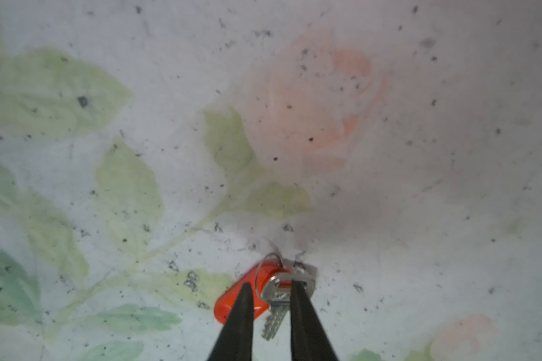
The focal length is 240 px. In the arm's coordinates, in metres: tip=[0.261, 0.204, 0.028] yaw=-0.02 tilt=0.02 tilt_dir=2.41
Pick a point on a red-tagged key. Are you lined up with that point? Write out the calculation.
Red-tagged key: at (269, 268)
Spot straight below the gripper: (269, 257)
Offset right in the picture ≈ 0.001 m
Offset up in the picture ≈ -0.006 m
Picture right, in the arm's axes = (cos(yaw), sin(yaw)) = (cos(-0.02), sin(-0.02)) = (1.000, -0.020)
Picture up, in the arm's axes = (-sin(yaw), cos(yaw)) = (0.020, 1.000)
Move = offset right · picture right + offset up · picture up = 0.001 · (1.000, -0.020) + (-0.006) · (0.020, 1.000) = (0.001, -0.006) m
Target = tip + move = (0.261, 0.204) + (0.001, -0.006) = (0.262, 0.198) m
Length of the move = √(0.001² + (-0.006)²) = 0.006 m
Lined up (within 0.02 m)? 0.006 < 0.02, so yes
